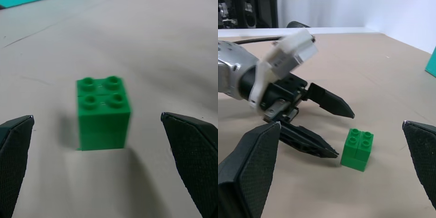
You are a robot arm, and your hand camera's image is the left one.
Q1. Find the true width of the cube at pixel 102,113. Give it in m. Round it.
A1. 0.03 m

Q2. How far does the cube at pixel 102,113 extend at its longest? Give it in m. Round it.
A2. 0.05 m

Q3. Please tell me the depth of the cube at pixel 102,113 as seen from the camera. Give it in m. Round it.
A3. 0.10 m

